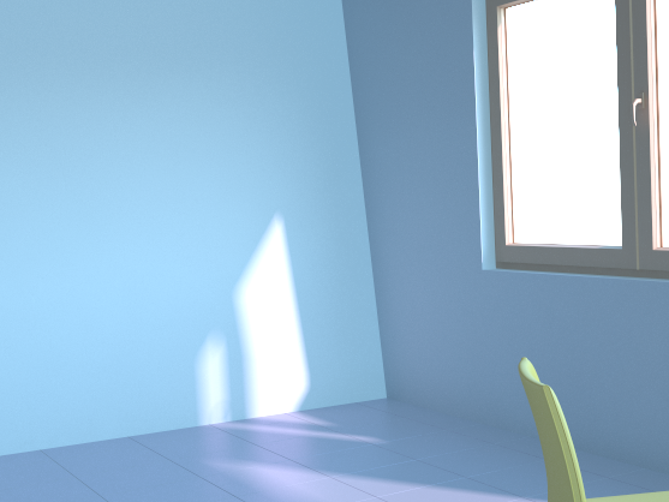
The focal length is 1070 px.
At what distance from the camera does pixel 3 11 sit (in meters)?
4.93

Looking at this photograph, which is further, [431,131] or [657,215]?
[431,131]

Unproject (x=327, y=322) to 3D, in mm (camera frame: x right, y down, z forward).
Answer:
(-35, 368, 5492)

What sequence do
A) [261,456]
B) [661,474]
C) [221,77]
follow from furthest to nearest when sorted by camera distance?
[221,77] → [261,456] → [661,474]

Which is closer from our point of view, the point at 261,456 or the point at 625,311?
the point at 625,311

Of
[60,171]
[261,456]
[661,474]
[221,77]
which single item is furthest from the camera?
[221,77]

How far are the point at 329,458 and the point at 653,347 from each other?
141 centimetres

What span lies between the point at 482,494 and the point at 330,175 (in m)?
2.32

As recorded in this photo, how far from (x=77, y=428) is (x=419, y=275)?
1744 millimetres

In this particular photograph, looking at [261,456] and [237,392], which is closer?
[261,456]

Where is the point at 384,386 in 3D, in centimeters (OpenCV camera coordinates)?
(27, 71, 560)

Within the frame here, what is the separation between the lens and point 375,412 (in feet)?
17.2

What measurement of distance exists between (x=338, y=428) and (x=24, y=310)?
149cm

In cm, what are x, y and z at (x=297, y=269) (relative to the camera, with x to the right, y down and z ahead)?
(-19, 10, 545)

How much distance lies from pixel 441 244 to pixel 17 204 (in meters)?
1.92

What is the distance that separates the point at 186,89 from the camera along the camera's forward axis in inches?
208

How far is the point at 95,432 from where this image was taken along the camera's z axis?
4.98m

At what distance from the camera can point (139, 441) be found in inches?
194

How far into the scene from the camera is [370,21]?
5.49 meters

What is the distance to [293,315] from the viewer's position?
541cm

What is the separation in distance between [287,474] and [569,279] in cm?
136

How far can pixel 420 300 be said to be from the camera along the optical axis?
523 centimetres

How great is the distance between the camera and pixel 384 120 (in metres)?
5.43
